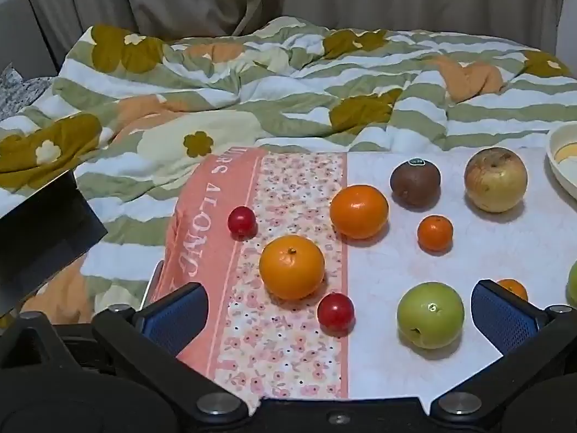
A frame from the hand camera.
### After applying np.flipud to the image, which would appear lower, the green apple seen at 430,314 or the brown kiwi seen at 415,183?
the brown kiwi

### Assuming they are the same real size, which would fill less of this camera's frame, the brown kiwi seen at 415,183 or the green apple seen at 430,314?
the brown kiwi

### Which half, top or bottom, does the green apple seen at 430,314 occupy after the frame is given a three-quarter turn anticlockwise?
bottom

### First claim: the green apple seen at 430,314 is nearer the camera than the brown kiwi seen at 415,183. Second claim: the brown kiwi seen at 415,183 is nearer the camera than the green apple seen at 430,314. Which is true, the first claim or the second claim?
the first claim

